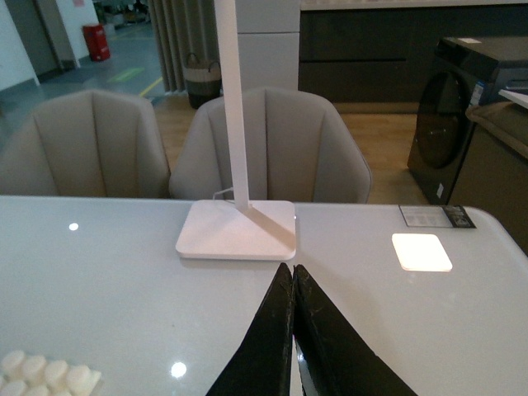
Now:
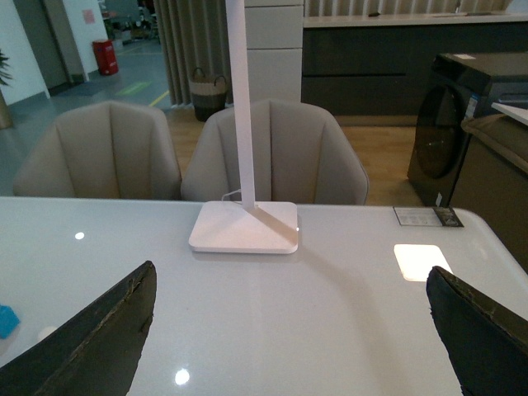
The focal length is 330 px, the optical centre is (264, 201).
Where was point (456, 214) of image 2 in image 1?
[467, 214]
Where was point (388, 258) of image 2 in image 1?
[395, 263]
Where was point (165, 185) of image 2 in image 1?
[153, 180]
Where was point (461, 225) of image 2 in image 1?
[473, 226]
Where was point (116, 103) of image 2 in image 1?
[99, 92]
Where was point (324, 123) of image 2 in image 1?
[324, 113]
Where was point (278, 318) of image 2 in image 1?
hidden
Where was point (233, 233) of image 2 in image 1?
[224, 236]
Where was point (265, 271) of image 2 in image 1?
[259, 278]
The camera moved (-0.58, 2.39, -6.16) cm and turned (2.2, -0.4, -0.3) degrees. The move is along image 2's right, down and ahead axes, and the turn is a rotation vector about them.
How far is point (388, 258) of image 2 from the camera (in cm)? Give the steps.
Match in image 1: (395, 263)
Lens distortion: small
With the camera's turn undone = (395, 263) rotated by (-2.2, 0.4, 0.3) degrees = (398, 277)
Parallax in y = 277 - 258 = 19 px
Pixels from centre = 277 - 201 = 76 px
Depth = (focal length · move down - pixels from centre · move ahead) / parallax = (330 · 2.39 - 76 · (-6.16)) / 19 = (788.7 - (-468.16)) / 19 = 1256.86 / 19 = 66.2 cm
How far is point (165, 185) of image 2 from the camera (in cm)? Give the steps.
Match in image 1: (153, 180)
Lens distortion: small
With the camera's turn undone = (153, 180) rotated by (-2.2, 0.4, 0.3) degrees = (156, 192)
Parallax in x = 156 - 165 = -9 px, too small to triangulate
Depth ≈ 92.6 cm
